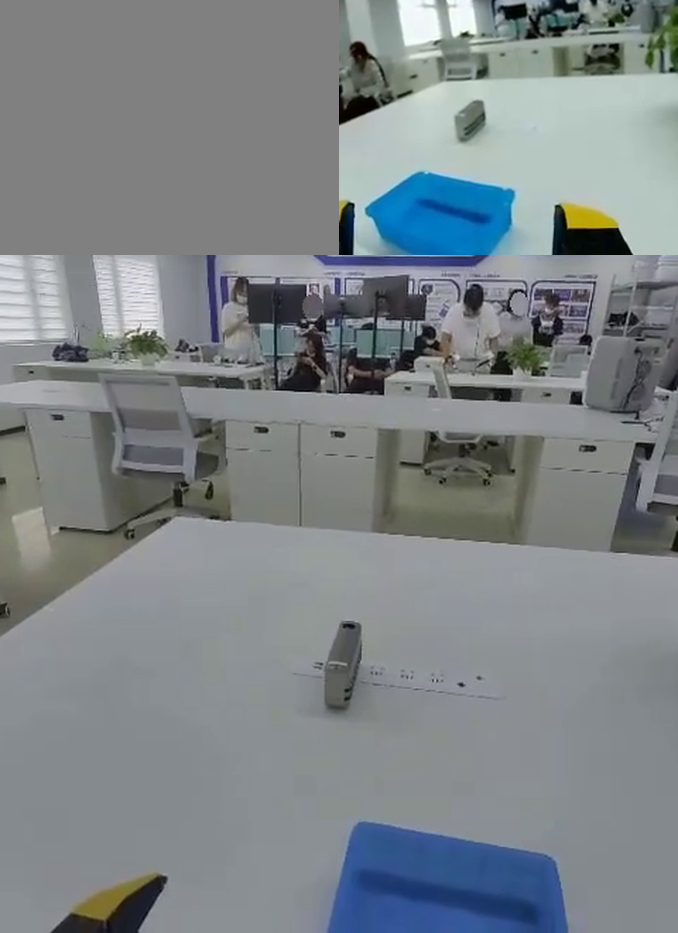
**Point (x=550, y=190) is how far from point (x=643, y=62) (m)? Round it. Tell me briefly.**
Roughly 2.4 meters.

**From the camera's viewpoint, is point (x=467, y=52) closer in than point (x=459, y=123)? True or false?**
False.

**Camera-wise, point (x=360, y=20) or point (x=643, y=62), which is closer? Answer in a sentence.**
Point (x=643, y=62) is closer.

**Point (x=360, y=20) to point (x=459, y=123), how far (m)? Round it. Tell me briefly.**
roughly 4.1 meters

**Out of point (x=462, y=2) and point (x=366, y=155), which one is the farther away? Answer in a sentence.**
That's point (x=462, y=2).

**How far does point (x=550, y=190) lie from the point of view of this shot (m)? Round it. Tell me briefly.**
Approximately 0.4 meters.

